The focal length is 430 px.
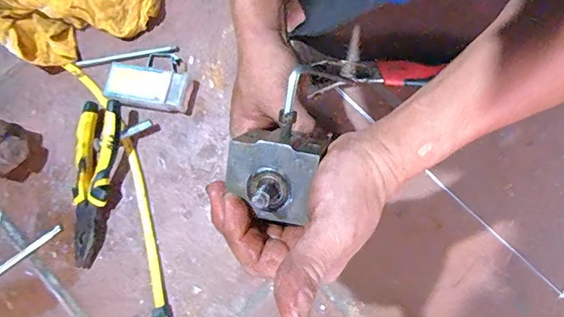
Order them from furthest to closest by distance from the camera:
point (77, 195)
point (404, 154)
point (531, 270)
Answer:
point (77, 195)
point (531, 270)
point (404, 154)

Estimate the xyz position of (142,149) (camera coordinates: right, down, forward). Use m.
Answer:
(-0.155, -0.012, 0.520)

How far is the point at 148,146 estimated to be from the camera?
1.709 ft

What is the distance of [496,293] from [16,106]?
1.925ft

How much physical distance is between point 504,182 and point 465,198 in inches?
1.91

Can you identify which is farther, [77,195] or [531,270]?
[77,195]

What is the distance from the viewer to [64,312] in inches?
19.91

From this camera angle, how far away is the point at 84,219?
0.506 metres

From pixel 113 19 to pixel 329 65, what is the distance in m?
0.275

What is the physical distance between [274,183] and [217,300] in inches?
9.62

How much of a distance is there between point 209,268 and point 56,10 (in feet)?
1.138

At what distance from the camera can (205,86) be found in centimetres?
52.7

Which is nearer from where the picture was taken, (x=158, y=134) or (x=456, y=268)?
(x=456, y=268)

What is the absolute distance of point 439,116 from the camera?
0.249 meters

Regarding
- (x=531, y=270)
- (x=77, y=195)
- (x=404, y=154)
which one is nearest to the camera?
(x=404, y=154)

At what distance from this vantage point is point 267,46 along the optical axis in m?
0.355

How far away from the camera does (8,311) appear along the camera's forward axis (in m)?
0.511

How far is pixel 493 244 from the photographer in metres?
0.452

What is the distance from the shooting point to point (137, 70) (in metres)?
0.526

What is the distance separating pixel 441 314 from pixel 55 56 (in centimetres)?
52.7

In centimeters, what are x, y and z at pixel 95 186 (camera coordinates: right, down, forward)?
(-19.1, 2.7, 48.8)

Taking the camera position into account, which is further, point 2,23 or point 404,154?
point 2,23

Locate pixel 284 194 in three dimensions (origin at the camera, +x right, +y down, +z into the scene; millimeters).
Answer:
(3, 23, 282)
